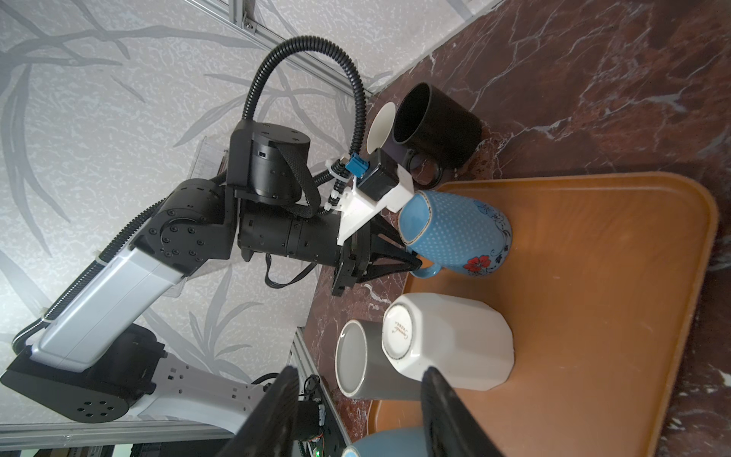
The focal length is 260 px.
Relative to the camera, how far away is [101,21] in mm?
570

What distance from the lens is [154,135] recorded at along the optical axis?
63.1 cm

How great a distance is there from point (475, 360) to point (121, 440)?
0.895m

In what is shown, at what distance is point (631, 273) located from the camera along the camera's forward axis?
0.193 meters

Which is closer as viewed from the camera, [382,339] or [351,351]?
[382,339]

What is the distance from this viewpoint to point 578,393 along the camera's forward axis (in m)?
0.201

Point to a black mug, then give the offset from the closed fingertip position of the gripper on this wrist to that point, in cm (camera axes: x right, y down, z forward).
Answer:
(435, 127), offset (10.4, -17.6, 23.8)

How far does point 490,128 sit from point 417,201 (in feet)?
0.583

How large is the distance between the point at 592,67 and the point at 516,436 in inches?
13.30

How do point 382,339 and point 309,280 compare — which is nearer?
point 382,339

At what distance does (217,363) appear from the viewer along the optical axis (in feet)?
2.453

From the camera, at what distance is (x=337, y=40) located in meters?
0.645

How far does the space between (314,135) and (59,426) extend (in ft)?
3.051

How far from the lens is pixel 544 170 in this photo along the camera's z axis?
0.271m

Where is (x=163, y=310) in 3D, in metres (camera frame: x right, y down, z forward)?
(-0.506, 0.197, 0.678)

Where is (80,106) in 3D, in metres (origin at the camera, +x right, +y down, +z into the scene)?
(-0.612, -0.259, 0.571)

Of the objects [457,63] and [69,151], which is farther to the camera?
[69,151]

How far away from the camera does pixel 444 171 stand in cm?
40.7
